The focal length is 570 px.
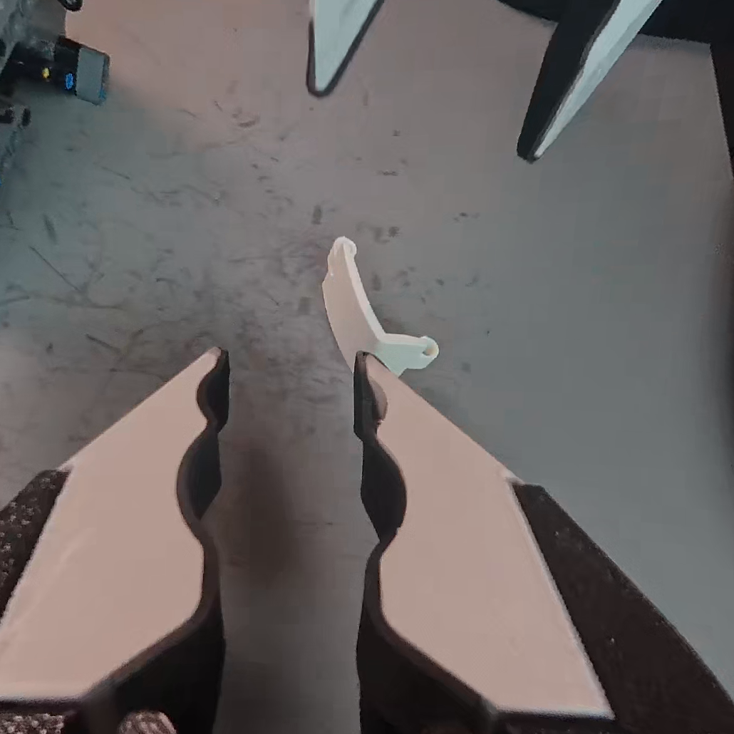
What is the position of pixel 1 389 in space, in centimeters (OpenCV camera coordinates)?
(-10.0, 0.6, 14.5)

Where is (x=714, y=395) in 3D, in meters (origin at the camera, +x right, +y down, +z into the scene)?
(0.123, 0.012, 0.228)

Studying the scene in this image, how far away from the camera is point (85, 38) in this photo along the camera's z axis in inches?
7.86

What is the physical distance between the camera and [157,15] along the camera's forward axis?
21.5cm

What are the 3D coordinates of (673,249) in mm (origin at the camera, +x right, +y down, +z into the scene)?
(118, -44, 251)

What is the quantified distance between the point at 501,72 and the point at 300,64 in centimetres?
8.8

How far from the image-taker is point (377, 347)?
0.17 meters

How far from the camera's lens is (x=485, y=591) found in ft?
0.25

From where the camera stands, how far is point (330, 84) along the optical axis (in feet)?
0.47

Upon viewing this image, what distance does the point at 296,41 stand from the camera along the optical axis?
0.23m

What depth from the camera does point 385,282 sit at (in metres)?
0.20

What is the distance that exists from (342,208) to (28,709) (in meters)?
0.18

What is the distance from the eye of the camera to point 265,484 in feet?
0.52

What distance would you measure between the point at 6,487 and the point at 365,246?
13.5 cm

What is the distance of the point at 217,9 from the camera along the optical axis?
0.23m
